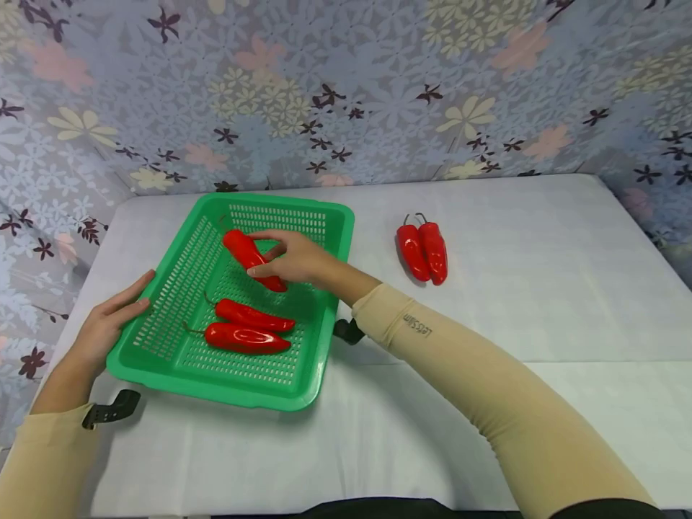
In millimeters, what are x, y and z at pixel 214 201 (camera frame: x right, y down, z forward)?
(-224, -109, 573)

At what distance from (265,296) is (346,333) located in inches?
7.71

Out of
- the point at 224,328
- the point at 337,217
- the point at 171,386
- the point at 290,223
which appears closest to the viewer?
the point at 171,386

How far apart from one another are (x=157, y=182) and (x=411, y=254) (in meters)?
0.530

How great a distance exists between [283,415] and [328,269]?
241 mm

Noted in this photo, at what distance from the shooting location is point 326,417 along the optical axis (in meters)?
0.471

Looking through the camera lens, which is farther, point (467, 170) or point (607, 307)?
point (467, 170)

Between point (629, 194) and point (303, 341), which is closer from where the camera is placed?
point (303, 341)

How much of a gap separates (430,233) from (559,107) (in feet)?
1.005

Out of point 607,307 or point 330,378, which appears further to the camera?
point 607,307

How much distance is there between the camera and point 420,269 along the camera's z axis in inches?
22.88

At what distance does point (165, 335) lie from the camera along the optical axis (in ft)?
1.583

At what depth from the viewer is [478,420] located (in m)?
0.322

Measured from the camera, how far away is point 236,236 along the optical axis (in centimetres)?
49.2

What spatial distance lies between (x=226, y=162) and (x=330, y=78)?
0.855 ft

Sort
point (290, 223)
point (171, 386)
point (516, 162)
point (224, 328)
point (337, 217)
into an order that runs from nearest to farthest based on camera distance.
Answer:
point (171, 386)
point (224, 328)
point (337, 217)
point (290, 223)
point (516, 162)

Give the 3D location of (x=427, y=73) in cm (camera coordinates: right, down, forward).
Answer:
(11.1, -28.5, 49.3)

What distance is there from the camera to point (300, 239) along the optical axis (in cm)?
45.6

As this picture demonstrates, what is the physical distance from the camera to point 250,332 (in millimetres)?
495

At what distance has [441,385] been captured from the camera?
0.338 meters

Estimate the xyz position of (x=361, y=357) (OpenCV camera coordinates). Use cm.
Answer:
(2.3, 16.1, 52.5)

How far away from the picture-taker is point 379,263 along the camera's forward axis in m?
0.627

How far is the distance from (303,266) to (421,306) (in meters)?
0.143
